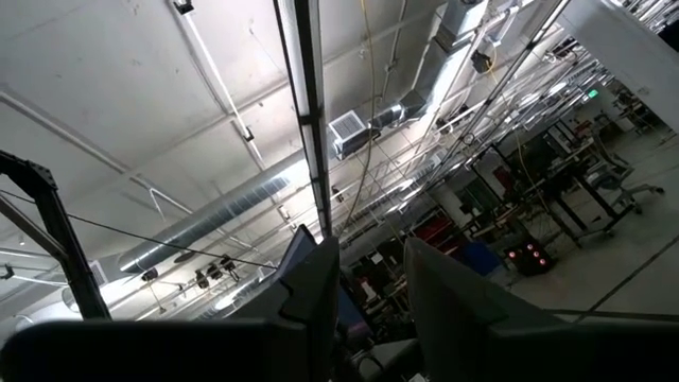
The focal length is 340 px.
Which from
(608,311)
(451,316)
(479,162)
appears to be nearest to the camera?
(451,316)

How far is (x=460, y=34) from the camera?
151.61 inches

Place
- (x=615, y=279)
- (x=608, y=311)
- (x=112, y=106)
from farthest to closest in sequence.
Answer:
(x=615, y=279) > (x=608, y=311) > (x=112, y=106)

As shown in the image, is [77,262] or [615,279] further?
[615,279]

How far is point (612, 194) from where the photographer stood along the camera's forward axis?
16.978ft

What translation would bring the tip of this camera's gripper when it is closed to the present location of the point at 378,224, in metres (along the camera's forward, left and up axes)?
(5.815, -0.665, -0.525)

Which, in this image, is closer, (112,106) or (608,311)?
(112,106)

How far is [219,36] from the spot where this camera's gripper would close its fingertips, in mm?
2779

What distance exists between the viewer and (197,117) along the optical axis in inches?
119.25

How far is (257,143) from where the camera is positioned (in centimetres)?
387.3

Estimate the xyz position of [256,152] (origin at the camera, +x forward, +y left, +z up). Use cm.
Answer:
(394.3, 94.6, 46.3)

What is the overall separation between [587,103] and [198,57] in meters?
6.307

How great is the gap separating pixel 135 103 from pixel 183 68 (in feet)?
1.465

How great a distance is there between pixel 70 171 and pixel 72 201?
405 millimetres

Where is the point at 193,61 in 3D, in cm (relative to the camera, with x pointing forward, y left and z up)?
(252.8, 107.2, 97.2)

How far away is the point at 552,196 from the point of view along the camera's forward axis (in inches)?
209.75

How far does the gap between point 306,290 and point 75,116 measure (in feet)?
9.800

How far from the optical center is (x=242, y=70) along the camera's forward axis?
2.870 m

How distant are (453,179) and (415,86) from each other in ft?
6.362

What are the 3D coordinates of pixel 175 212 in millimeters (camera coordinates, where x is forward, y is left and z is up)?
(4048, 1926, -236)

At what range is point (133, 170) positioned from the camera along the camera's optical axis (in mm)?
3091

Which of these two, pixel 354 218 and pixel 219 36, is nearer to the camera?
pixel 219 36

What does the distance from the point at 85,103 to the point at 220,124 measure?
1.108m

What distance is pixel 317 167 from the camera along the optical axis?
3.325m

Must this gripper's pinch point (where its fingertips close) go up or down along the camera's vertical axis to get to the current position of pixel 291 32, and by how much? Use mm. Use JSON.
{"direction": "up", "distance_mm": 763}

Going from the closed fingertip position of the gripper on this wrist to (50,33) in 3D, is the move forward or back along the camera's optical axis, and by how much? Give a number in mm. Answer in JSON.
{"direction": "forward", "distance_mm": 1773}

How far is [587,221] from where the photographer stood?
516.4cm
